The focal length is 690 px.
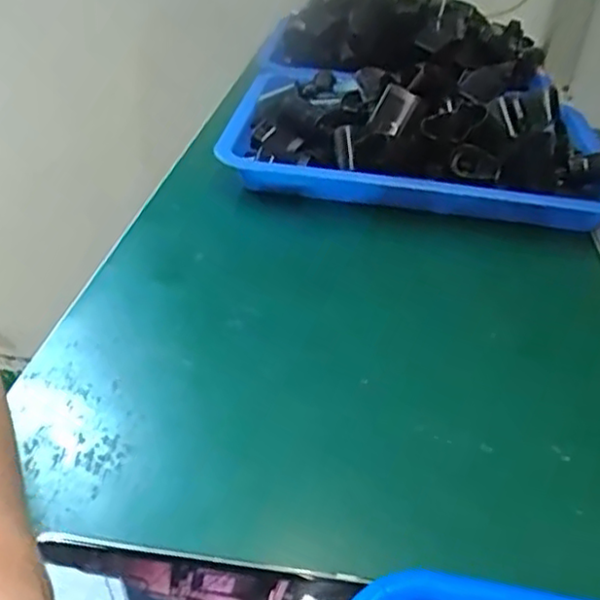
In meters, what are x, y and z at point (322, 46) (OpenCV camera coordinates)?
(0.026, -0.291, 0.802)

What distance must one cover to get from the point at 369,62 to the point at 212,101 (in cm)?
35.9

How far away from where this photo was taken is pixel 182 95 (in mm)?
1086

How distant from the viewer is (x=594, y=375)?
38.6 cm

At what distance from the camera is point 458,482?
346 mm

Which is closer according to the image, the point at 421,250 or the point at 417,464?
the point at 417,464

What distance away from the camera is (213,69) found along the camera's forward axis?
107.4 cm

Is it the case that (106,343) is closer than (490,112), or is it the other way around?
(106,343)

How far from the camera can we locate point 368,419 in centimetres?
36.6

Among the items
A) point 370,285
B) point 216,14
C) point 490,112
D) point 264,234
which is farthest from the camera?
point 216,14

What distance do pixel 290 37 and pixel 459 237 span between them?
0.42 metres

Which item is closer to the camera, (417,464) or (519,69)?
(417,464)

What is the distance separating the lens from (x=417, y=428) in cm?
35.7

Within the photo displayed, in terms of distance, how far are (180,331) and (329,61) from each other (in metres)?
0.46

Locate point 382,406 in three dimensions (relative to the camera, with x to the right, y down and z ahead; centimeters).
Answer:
(4.4, 5.7, 36.9)

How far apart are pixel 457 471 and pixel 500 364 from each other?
0.07 m

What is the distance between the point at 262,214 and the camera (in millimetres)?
554

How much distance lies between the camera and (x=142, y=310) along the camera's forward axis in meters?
0.44

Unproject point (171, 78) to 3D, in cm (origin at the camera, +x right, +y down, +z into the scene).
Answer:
(-20.3, -35.1, 110.6)

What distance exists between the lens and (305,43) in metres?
0.81

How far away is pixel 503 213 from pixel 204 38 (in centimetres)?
67.3

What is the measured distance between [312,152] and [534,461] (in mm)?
338

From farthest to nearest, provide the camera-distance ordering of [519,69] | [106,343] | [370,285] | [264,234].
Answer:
[519,69]
[264,234]
[370,285]
[106,343]
